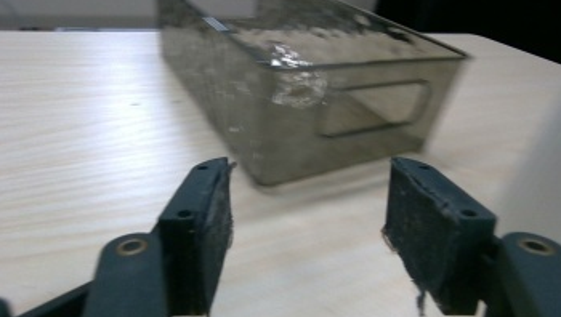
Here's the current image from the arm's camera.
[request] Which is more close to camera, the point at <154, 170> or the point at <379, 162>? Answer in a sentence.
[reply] I'd say the point at <154, 170>.
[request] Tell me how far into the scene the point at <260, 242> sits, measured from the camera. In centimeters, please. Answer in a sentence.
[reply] The point at <260, 242> sits about 18.8 centimeters away.
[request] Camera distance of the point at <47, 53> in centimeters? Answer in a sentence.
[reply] I'd estimate 34.8 centimeters.
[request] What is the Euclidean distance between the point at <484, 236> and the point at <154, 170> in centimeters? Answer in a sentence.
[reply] It's about 19.3 centimeters.
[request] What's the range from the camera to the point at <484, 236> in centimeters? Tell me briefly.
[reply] 6.8 centimeters from the camera.
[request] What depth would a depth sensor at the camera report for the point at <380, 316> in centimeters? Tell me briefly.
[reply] About 16.0 centimeters from the camera.
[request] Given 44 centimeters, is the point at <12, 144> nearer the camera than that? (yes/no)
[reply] yes
